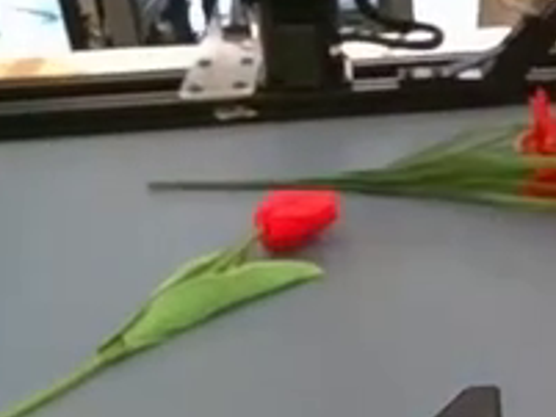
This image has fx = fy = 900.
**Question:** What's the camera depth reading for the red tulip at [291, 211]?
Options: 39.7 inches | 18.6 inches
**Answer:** 18.6 inches

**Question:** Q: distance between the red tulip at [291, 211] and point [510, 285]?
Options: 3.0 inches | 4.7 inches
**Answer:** 4.7 inches

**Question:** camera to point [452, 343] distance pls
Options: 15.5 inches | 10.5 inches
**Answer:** 15.5 inches

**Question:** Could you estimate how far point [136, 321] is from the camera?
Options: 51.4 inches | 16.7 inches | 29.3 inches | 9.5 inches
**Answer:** 16.7 inches

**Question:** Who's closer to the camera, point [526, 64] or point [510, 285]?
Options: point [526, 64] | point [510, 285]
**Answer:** point [510, 285]

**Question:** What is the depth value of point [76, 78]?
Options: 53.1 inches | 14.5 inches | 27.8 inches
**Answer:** 27.8 inches

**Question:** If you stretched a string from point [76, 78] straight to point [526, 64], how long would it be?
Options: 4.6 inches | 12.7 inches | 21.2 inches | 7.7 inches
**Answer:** 12.7 inches

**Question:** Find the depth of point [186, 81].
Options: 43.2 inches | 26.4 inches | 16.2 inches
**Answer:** 26.4 inches

